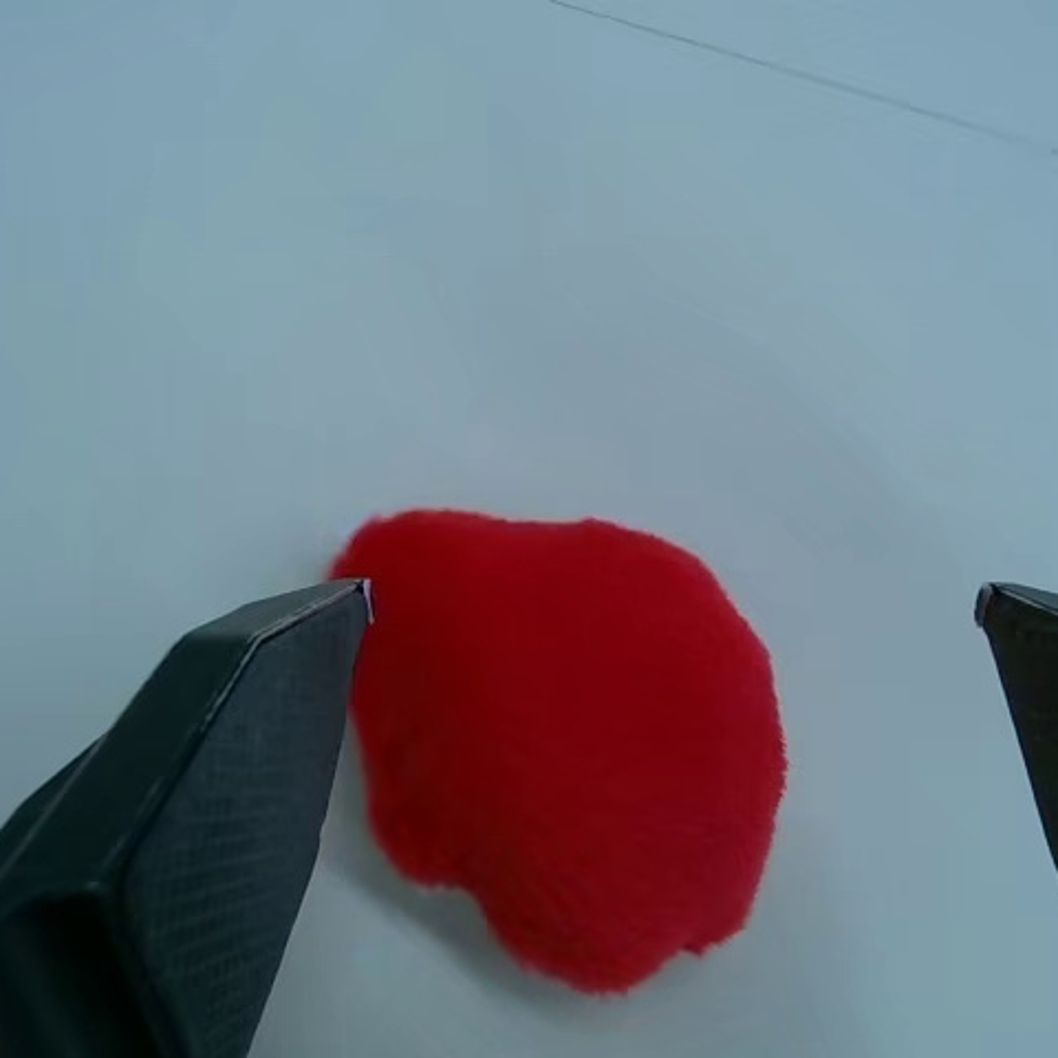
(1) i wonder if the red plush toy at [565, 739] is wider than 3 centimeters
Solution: Yes
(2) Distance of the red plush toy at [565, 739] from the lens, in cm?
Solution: 11.2 centimeters
